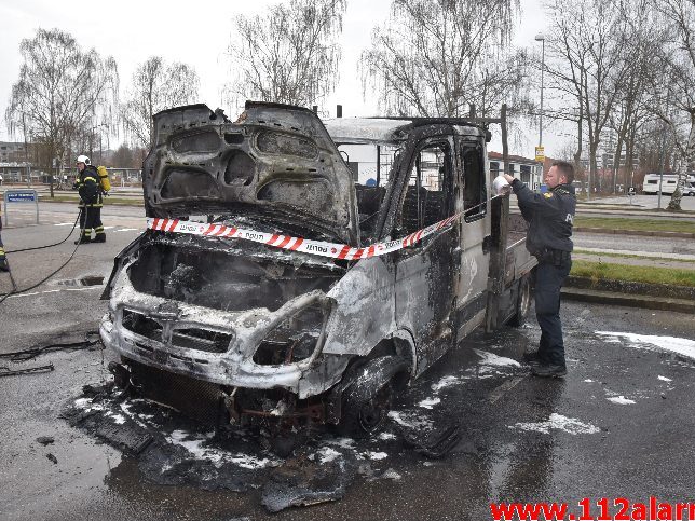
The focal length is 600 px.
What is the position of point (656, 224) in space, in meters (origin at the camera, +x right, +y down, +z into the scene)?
(9.76, -1.12, 18.57)

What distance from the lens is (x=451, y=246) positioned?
186 inches

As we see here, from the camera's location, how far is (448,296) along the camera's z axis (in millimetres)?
4765

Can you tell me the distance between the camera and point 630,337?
6679 mm

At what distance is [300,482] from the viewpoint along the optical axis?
348cm

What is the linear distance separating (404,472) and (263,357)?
43.9 inches

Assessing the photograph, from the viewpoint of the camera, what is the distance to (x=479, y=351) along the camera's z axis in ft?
20.1

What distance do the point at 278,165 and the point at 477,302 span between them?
2.45m

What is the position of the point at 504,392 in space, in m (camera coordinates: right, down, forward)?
(1.34, 1.12, 5.05)

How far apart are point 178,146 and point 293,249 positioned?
1218mm

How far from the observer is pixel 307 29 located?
1012 inches

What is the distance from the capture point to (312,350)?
3.73 meters

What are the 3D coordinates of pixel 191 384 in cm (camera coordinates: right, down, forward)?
(-97, 77, 374)

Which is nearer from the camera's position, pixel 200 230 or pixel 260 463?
pixel 260 463

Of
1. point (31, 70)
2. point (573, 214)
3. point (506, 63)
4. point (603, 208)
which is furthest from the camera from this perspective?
point (31, 70)

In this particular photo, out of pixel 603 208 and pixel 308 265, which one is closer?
pixel 308 265

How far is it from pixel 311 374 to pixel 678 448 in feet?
8.53

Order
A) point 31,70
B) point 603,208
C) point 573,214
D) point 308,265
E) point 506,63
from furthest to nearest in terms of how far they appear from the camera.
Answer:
point 31,70, point 603,208, point 506,63, point 573,214, point 308,265

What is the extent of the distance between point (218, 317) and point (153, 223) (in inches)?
60.5

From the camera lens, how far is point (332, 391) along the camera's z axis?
3.77m

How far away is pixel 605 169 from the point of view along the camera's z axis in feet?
257

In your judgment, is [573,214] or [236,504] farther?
[573,214]

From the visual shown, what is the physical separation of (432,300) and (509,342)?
230cm
